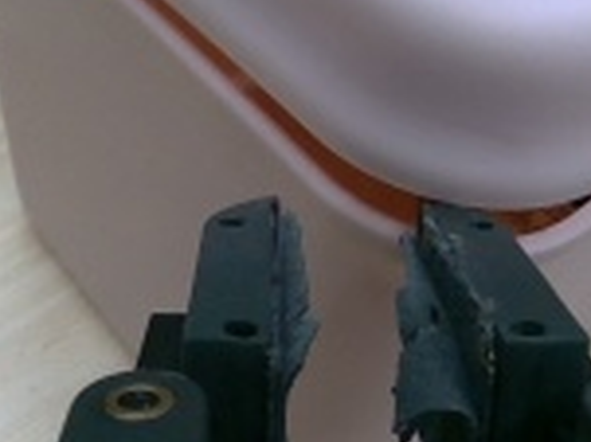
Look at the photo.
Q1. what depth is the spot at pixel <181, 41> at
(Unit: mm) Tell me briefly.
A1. 121 millimetres from the camera.

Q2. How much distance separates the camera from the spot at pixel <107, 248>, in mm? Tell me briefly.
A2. Close to 211 millimetres.

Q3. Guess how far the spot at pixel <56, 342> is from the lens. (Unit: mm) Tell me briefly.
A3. Somewhere near 237 millimetres.

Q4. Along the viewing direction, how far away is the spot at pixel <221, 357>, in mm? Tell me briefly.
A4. Roughly 76 millimetres.

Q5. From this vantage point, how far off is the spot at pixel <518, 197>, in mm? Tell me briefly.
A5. Maybe 96 millimetres.

